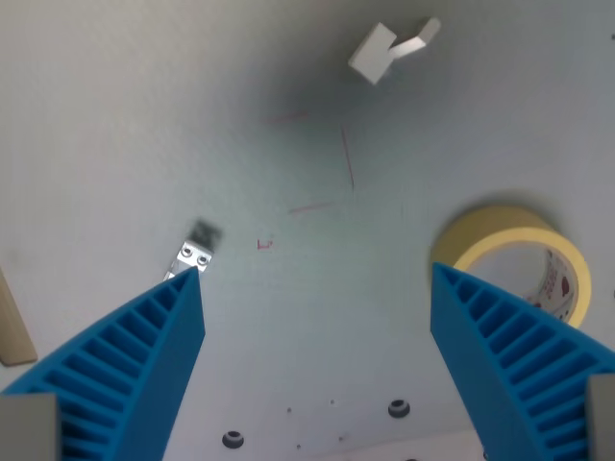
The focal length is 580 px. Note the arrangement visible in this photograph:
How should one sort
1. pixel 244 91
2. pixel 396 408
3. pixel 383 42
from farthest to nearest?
pixel 396 408 > pixel 244 91 > pixel 383 42

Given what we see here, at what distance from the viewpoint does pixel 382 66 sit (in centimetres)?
36.7

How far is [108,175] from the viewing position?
40.5 cm

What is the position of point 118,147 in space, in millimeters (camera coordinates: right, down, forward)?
(-131, -61, 398)

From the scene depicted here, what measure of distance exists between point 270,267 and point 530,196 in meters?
0.20

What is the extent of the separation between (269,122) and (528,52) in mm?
175

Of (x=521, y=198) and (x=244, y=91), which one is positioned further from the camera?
(x=521, y=198)

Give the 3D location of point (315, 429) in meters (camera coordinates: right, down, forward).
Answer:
(0.004, 0.162, 0.488)

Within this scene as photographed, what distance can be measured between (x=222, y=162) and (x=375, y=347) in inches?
7.40

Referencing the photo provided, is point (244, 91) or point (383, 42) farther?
point (244, 91)

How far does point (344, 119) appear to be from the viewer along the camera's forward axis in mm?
394

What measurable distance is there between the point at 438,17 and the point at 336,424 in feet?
1.06

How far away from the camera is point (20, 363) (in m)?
0.46

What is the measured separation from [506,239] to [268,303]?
0.591 ft

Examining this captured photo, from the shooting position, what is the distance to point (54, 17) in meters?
0.37

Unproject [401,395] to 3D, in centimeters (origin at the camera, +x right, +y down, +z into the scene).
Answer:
(7.4, 13.0, 47.8)

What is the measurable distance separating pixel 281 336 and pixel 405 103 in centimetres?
20.0

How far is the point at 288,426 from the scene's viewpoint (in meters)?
0.49

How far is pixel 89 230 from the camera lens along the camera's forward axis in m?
0.42

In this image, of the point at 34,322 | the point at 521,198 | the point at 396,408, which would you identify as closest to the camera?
the point at 521,198

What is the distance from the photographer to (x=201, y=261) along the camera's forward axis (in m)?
0.40

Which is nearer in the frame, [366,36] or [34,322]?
[366,36]

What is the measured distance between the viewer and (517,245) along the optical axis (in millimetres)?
430
